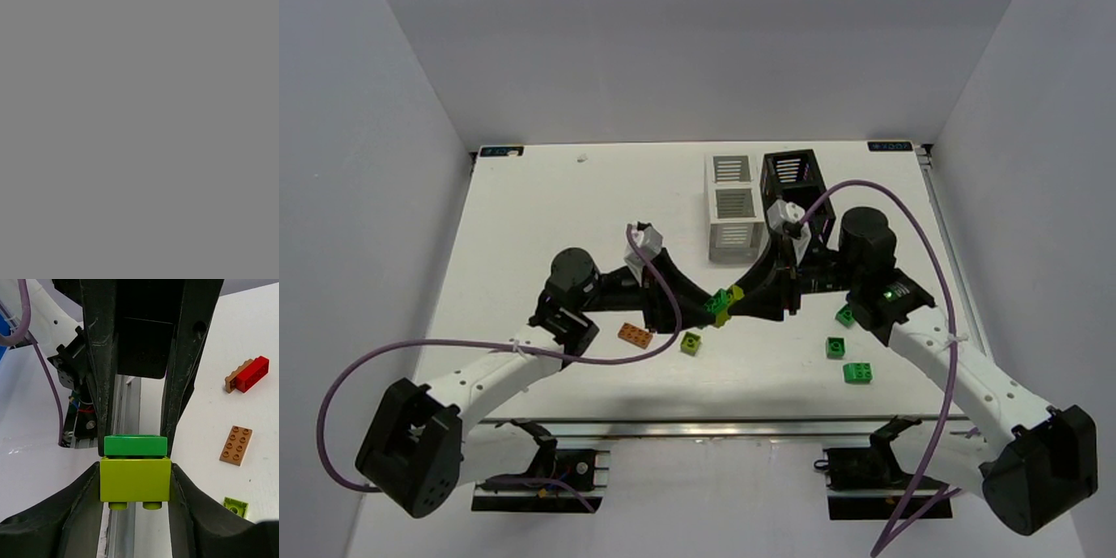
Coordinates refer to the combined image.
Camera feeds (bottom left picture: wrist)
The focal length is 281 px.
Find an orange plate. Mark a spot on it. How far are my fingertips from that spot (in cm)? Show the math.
Where the fingertips would meet: at (137, 469), depth ≈ 14.9 cm
Orange plate: at (236, 445), depth ≈ 43.6 cm
Forward = object depth − fingertip depth = 43.6 − 14.9 = 28.7 cm
Right of the fingertips ≈ 14.2 cm
Down from the fingertips ≈ -0.6 cm
Straight-line distance = √(forward² + right² + down²) = √(28.7² + 14.2² + (-0.6)²) = 32.0 cm
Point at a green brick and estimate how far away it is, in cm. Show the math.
Position in the image: (136, 445)
Opposite edges: (104, 445), (166, 445)
Span in the image = 166 − 104 = 62 px
Real span ≈ 3.1 cm
Distance = focal length × real span / span in the image = 281 × 3.1 / 62 = 14.1 cm
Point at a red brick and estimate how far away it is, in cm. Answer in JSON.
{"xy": [253, 372], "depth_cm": 47.8}
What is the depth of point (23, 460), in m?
0.557
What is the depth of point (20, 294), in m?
0.388
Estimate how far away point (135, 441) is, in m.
0.139
